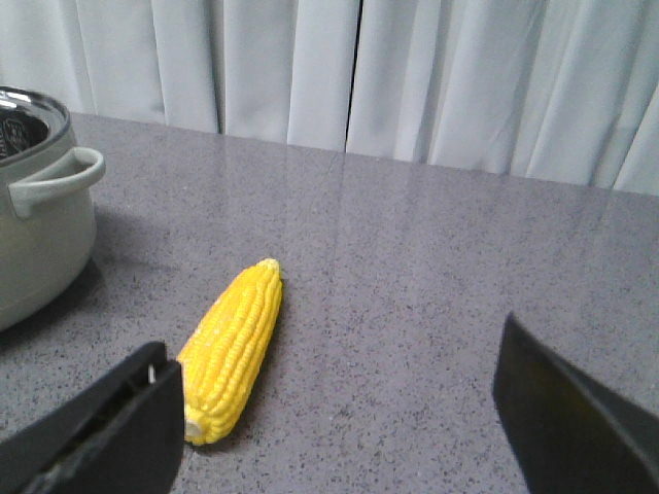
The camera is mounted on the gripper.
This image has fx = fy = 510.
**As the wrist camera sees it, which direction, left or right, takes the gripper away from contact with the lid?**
right

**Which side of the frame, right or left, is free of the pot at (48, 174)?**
right

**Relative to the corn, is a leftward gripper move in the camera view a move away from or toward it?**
toward

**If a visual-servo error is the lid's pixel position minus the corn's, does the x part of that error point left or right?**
left

